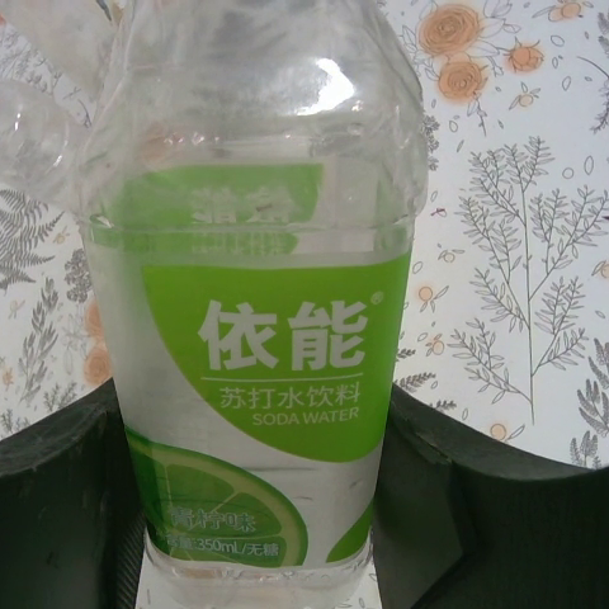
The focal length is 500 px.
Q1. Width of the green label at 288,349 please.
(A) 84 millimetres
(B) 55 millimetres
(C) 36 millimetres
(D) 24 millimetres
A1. C

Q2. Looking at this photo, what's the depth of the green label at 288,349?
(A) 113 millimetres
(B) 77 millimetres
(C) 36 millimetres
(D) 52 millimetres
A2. B

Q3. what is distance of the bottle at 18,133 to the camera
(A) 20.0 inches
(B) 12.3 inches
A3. B

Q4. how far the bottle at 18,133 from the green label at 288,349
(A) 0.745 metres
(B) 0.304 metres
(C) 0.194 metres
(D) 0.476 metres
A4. B

